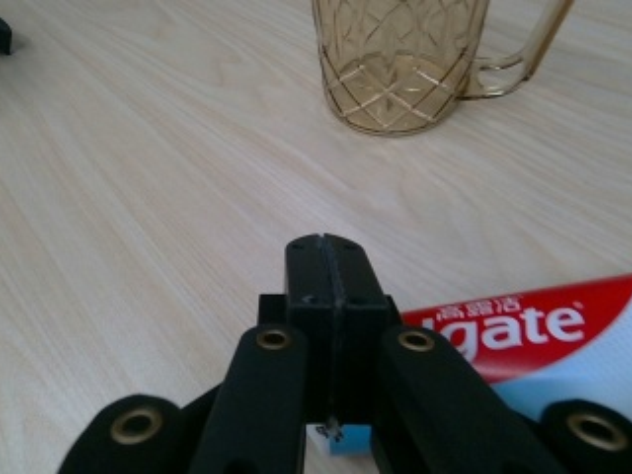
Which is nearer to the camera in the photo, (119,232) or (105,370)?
(105,370)

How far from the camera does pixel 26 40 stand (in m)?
0.301

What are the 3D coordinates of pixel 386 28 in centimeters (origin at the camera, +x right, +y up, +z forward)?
(2.6, 8.0, 16.7)

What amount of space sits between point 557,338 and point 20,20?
41.0 centimetres

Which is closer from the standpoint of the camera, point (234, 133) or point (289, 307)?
point (289, 307)

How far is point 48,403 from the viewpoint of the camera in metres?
0.154

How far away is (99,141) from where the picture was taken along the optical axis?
0.762ft

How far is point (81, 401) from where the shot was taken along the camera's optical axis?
0.154 meters

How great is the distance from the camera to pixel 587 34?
24.2 cm

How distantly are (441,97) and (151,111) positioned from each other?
0.520 feet

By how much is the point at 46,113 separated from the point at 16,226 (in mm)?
87

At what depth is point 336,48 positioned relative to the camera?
0.606 feet

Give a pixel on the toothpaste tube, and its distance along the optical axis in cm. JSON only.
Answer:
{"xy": [571, 334], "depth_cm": 12.6}

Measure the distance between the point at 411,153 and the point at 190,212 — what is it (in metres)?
0.108

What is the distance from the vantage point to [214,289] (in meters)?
0.176

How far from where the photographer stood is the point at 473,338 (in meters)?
0.125

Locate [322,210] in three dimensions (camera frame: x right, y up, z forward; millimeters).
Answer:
(3, 12, 194)

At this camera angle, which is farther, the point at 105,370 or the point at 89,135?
the point at 89,135
